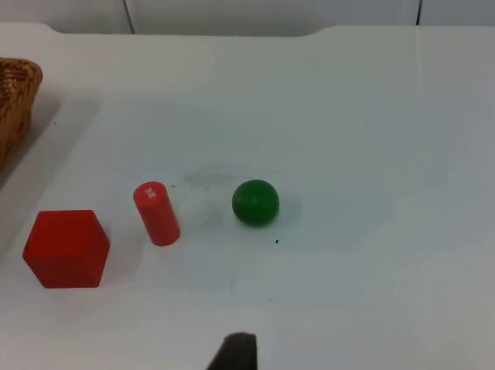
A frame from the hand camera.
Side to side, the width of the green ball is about 1.7 in.
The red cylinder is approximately 1.1 in in width.
